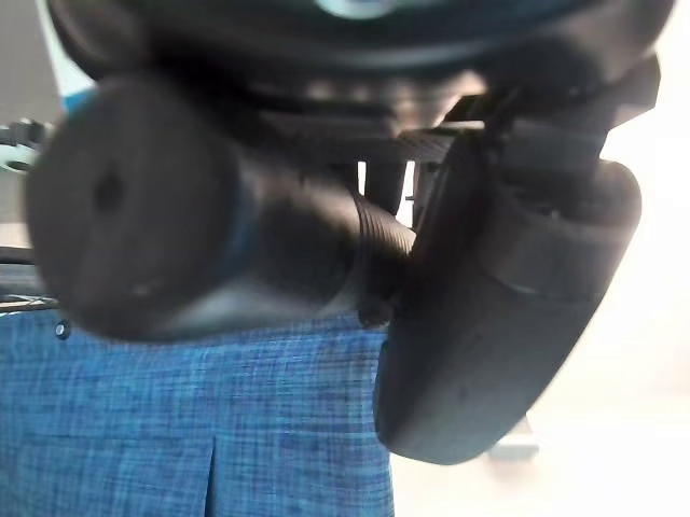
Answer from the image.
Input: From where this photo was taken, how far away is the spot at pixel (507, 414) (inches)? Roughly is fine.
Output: around 3 inches
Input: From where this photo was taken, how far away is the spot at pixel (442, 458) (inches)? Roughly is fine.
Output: around 4 inches
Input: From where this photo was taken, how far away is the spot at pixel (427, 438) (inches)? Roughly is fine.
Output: around 4 inches
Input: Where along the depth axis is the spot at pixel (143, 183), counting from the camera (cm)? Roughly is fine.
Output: around 4 centimeters
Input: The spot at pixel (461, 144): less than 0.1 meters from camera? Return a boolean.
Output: true
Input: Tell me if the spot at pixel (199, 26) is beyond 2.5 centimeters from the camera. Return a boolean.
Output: true
